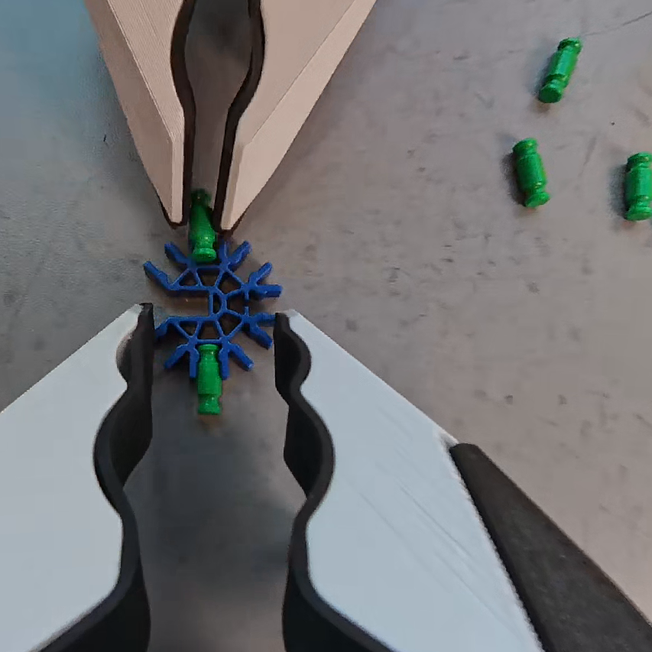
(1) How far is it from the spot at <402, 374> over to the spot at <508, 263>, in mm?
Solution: 43 mm
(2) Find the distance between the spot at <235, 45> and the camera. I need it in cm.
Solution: 17.7 cm
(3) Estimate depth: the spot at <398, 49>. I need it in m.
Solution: 0.188 m
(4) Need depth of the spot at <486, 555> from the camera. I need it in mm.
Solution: 79 mm
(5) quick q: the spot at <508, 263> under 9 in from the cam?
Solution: Yes
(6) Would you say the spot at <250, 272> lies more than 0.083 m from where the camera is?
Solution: Yes
